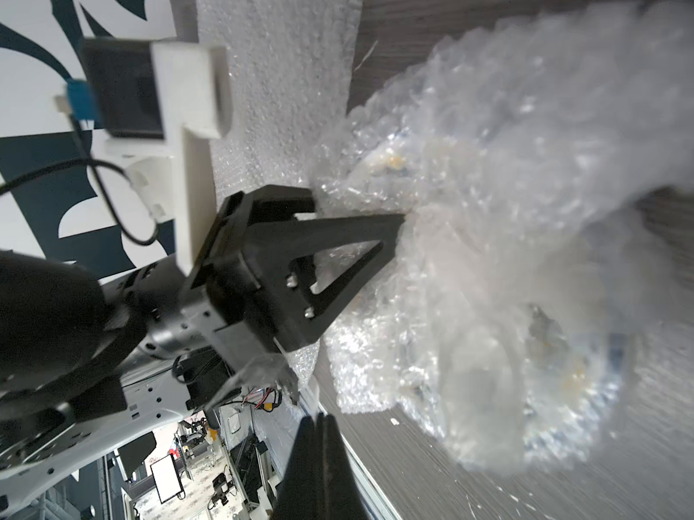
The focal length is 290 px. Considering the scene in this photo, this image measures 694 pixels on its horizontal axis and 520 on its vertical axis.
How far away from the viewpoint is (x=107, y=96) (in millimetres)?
100

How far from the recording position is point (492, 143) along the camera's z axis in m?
0.082

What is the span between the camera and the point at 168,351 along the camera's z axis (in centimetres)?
15.7

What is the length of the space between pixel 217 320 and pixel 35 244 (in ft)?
1.973

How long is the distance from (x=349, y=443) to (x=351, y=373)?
0.826ft

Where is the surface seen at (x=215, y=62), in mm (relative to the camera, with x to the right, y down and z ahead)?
(-50, -69, 106)

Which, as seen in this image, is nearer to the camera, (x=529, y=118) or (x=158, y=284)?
(x=529, y=118)

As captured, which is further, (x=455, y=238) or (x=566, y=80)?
(x=455, y=238)

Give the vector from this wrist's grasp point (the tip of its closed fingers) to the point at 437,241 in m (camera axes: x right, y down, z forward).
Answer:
(0.041, -0.058, 0.020)

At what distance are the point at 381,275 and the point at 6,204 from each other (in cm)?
63.2

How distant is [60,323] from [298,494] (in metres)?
0.121

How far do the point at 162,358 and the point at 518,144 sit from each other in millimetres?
190

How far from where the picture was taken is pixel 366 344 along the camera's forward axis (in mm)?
157

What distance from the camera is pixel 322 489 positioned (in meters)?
0.068

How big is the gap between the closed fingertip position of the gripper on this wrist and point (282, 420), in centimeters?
56.6

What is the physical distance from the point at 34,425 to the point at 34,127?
1.598 ft

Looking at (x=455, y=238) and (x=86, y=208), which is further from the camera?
(x=86, y=208)

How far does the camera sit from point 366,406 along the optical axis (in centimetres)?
16.5

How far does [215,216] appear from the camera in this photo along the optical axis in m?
0.150

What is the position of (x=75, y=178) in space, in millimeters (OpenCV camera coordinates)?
(-468, -131, 466)

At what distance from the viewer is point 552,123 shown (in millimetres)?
70

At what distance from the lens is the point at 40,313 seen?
107 millimetres

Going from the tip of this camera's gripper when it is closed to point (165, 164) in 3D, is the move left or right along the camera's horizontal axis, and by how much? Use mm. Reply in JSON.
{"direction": "left", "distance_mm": 72}

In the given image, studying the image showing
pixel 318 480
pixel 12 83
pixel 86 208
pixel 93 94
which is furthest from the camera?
pixel 86 208

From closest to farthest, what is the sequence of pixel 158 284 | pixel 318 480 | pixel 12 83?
1. pixel 318 480
2. pixel 158 284
3. pixel 12 83

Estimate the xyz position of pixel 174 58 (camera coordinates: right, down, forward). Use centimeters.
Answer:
(-6.0, -6.5, 9.7)

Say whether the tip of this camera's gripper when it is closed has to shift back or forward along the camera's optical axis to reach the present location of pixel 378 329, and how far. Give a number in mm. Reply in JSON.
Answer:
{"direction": "forward", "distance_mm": 57}
